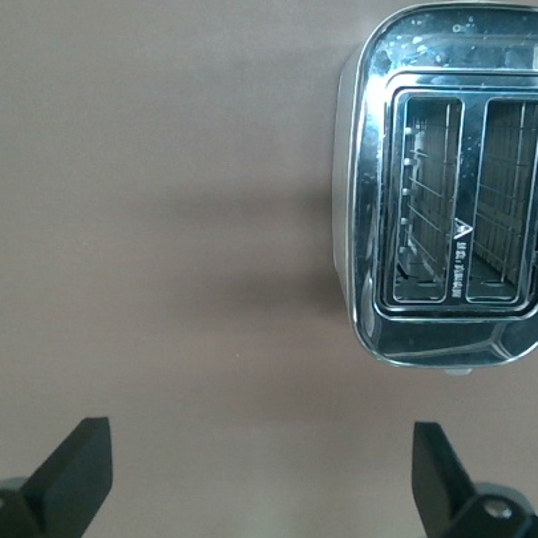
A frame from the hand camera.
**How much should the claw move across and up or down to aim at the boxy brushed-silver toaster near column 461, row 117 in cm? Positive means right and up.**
[11.7, 12.3]

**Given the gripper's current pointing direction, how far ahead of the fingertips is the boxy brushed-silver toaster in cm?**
18.4

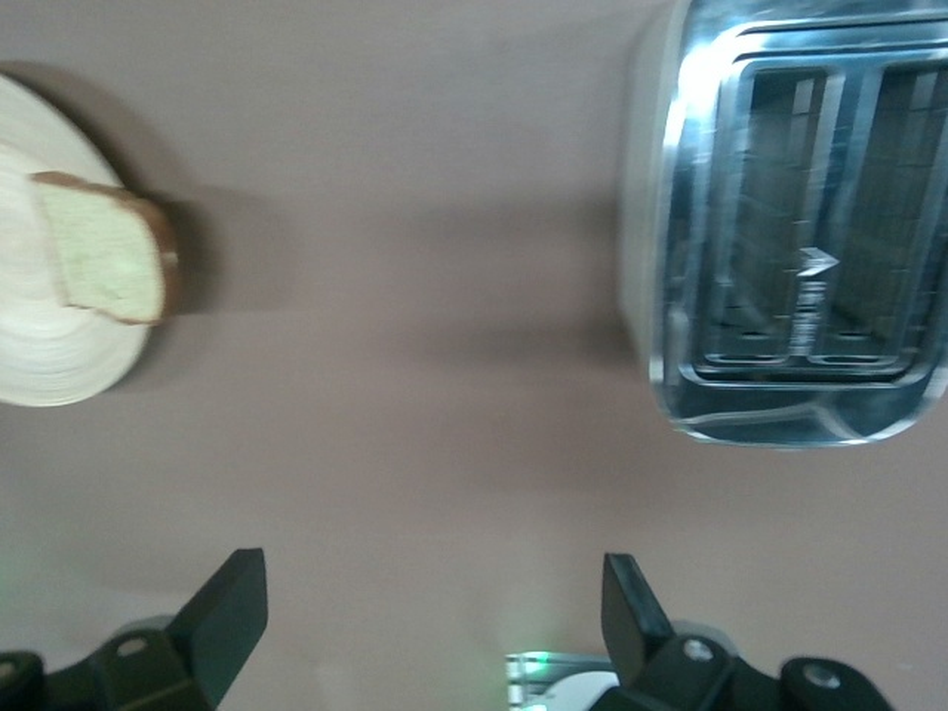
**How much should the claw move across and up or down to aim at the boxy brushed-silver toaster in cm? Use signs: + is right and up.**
[17.0, 9.5]

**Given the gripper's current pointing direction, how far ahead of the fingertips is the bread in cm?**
31.3

